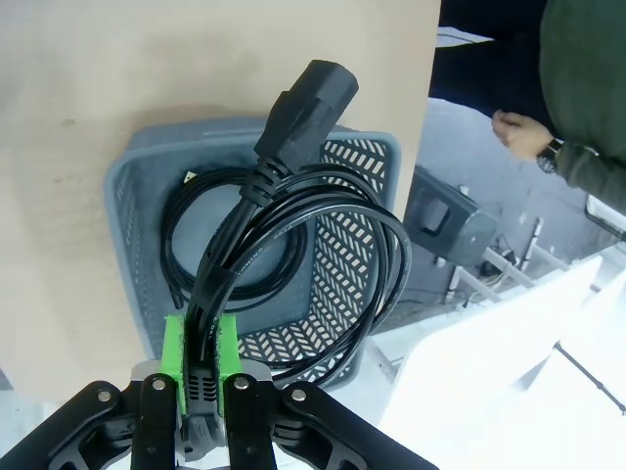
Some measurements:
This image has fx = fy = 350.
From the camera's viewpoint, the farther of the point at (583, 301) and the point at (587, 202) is the point at (587, 202).
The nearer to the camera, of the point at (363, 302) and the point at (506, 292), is the point at (363, 302).
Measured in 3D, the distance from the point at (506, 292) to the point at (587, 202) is 137.6 cm.
